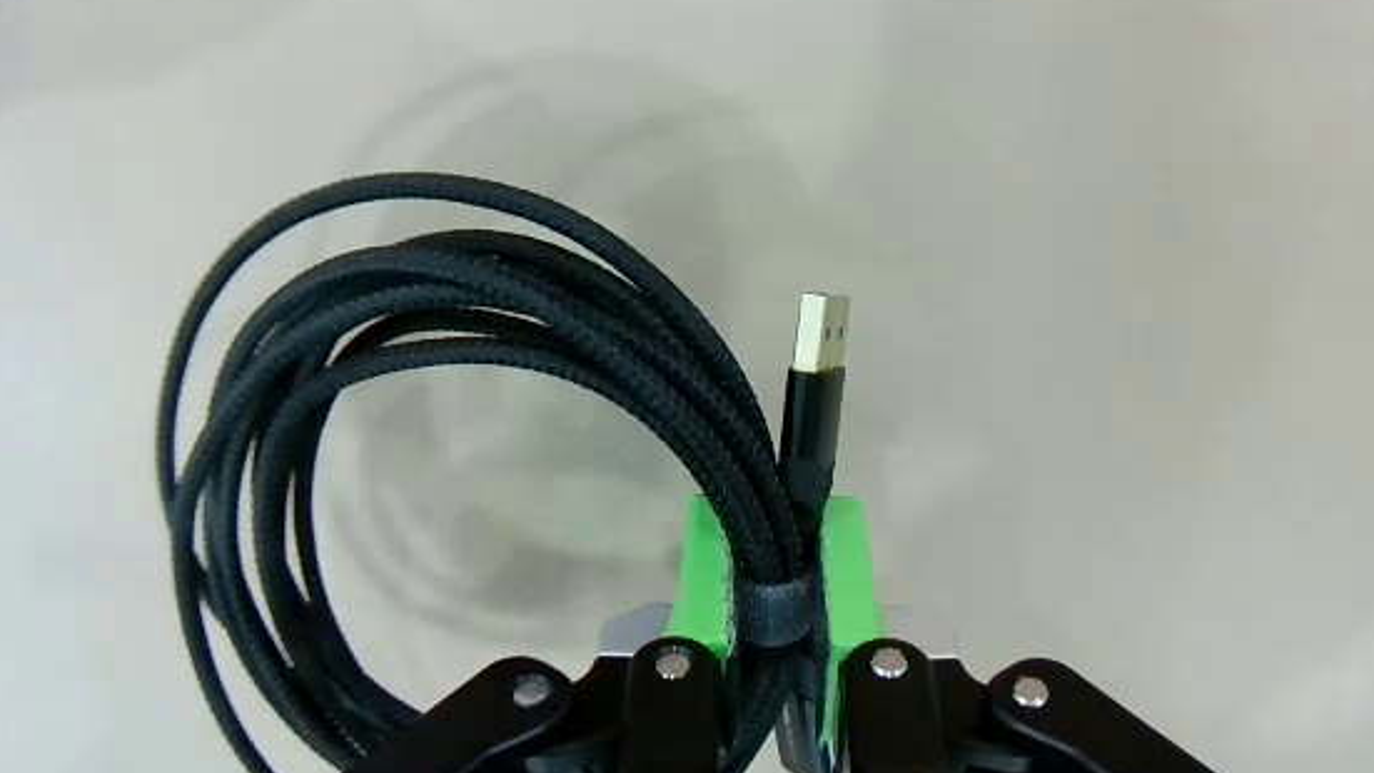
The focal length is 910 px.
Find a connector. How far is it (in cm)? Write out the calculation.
Position in the image: (821, 312)
Edge pixels: (817, 371), (825, 294)
Size in the image = sqrt((825 - 817)**2 + (371 - 294)**2) = 77 px
True size ~ 1.2 cm
Depth = focal length * true size / size in the image = 910 * 1.2 / 77 = 14.2 cm
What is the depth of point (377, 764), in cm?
8.3
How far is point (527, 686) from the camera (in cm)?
9.6
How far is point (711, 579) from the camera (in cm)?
12.1
